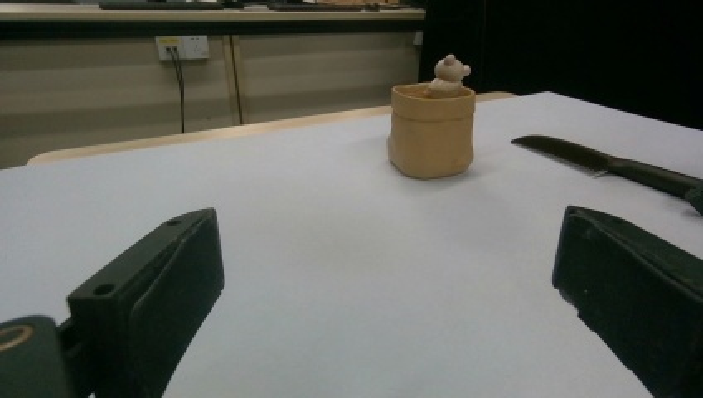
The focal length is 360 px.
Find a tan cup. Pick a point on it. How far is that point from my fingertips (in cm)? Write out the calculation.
Where the fingertips would meet: pixel (382, 223), depth ≈ 11.4 cm
Tan cup: pixel (430, 145), depth ≈ 32.9 cm
Forward = object depth - fingertip depth = 32.9 - 11.4 = 21.5 cm
Right of the fingertips ≈ 6.2 cm
Down from the fingertips ≈ -5.7 cm
Distance = √(forward² + right² + down²) = √(21.5² + 6.2² + (-5.7)²) = 23.1 cm
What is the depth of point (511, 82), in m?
1.160
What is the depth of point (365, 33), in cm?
159.2
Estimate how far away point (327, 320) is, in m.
0.198
